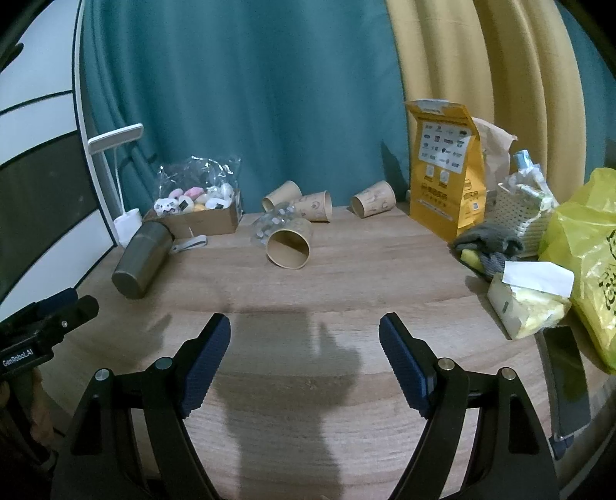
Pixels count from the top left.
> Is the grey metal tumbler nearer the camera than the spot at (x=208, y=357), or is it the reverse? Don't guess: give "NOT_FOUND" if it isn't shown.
spot at (x=208, y=357)
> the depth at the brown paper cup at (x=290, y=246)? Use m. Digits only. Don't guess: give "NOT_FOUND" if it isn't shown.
0.435
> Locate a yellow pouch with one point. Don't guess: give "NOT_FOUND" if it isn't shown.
(x=447, y=173)
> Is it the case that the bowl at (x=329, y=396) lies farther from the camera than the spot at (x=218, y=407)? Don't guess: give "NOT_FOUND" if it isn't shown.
NOT_FOUND
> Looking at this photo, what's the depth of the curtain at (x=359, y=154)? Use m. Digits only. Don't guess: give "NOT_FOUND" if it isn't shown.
0.522
